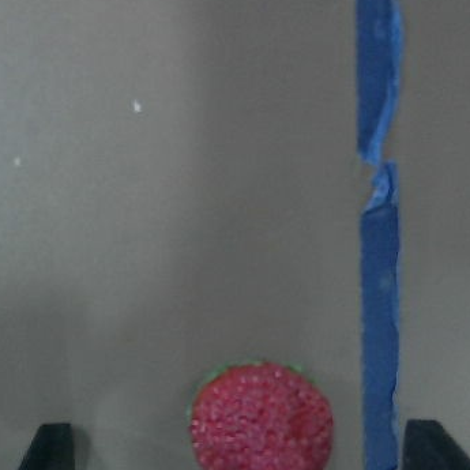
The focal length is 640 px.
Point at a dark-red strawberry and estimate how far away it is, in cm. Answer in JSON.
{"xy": [260, 421], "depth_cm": 14.0}
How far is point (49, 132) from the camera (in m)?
0.123
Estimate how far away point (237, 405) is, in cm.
14.1
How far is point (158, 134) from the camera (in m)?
0.127
